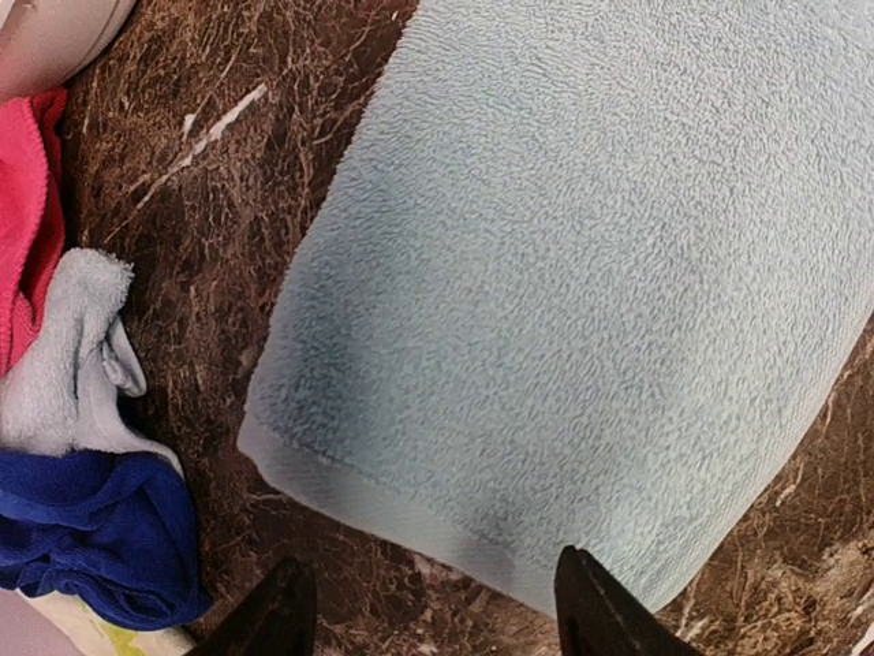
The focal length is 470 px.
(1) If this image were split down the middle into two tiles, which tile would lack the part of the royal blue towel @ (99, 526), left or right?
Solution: right
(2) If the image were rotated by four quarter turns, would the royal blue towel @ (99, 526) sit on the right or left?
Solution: left
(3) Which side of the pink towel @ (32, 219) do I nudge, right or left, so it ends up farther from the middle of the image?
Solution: right
